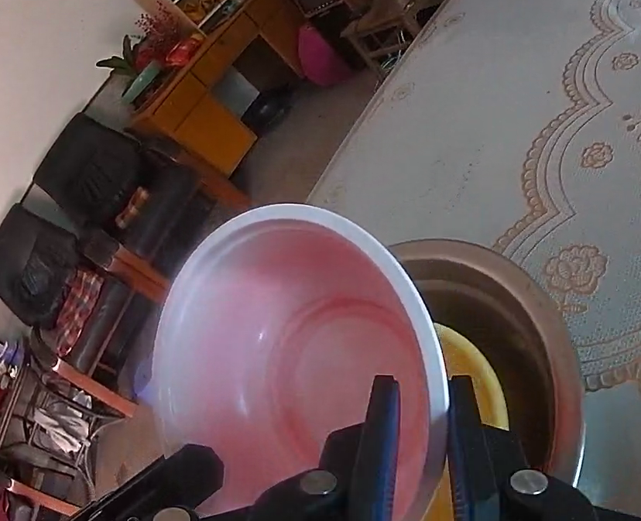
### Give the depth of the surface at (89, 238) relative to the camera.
8 feet

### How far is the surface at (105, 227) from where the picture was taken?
8 feet

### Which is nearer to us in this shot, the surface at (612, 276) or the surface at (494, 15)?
The surface at (612, 276)

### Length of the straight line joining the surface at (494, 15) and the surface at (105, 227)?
8 feet

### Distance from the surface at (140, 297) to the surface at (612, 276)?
9 feet

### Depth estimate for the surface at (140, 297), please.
8 feet

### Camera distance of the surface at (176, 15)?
8 feet

